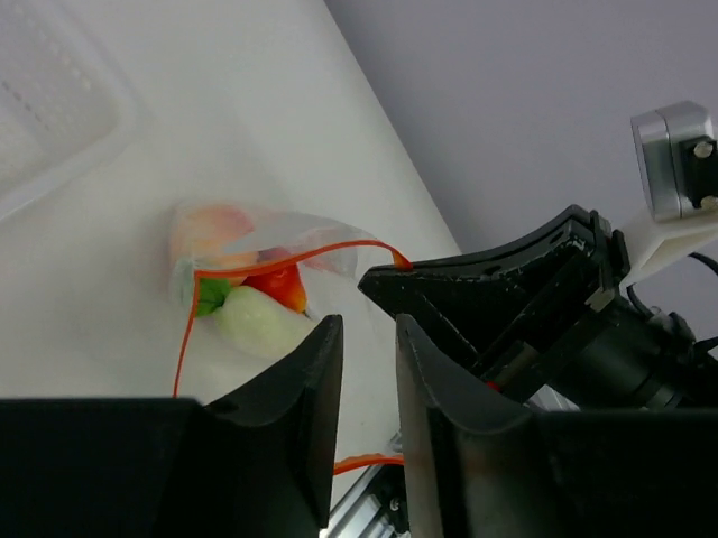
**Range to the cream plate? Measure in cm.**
I can't answer that: there isn't a cream plate in the photo.

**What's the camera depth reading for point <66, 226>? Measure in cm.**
37 centimeters

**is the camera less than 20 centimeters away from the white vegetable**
No

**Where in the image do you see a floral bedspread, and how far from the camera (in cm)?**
I can't tell, because I don't see any floral bedspread.

